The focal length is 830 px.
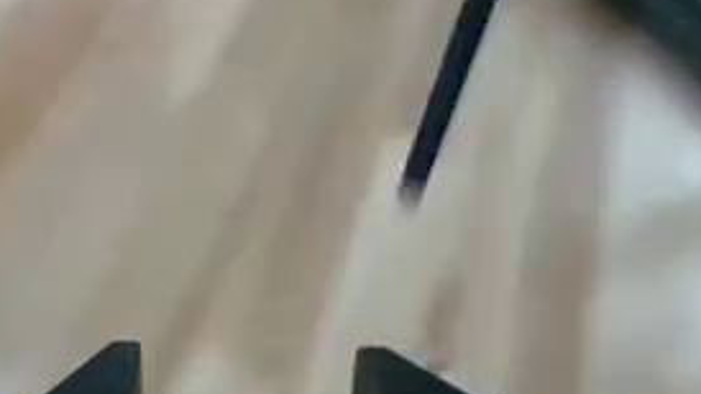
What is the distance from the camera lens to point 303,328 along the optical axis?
318 millimetres

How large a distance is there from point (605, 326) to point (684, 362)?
0.186 feet

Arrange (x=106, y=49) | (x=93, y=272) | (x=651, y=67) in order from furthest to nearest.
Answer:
(x=651, y=67)
(x=106, y=49)
(x=93, y=272)

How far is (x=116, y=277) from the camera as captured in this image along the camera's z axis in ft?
0.92

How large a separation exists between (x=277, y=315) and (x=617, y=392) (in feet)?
0.61

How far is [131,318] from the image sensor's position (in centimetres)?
27.6

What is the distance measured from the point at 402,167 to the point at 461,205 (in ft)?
0.12

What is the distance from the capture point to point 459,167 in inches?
16.27

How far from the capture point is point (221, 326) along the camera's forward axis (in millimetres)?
297

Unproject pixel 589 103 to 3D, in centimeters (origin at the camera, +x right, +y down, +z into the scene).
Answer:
(13.0, -5.1, 50.3)

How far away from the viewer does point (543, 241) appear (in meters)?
0.43

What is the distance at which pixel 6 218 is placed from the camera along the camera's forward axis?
26.3 cm

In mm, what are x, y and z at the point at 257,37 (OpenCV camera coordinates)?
(-42, -70, 370)

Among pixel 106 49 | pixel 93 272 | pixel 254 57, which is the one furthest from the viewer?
pixel 254 57

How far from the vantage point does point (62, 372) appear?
0.830 ft

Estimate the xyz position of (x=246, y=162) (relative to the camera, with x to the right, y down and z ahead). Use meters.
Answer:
(-0.043, -0.014, 0.336)

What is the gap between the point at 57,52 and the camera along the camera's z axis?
304mm

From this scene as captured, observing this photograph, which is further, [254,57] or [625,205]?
[625,205]

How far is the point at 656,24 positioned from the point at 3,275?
45.2cm

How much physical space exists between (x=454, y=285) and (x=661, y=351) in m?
0.13

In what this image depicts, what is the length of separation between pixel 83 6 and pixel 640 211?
12.60 inches

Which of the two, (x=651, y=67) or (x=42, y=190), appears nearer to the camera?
(x=42, y=190)

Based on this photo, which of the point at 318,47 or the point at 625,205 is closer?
the point at 318,47
